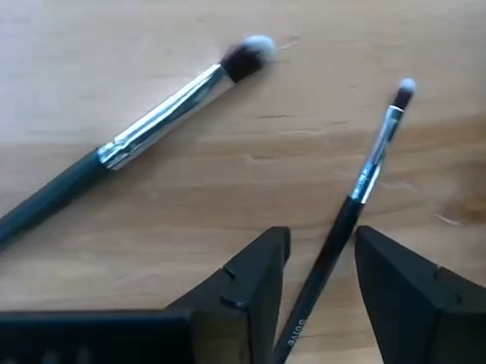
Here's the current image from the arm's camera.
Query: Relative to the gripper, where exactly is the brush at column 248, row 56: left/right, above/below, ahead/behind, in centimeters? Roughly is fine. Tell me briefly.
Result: Roughly 2cm left, 6cm up and 1cm back.
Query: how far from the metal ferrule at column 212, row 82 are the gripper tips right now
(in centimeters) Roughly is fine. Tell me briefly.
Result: It's 6cm.
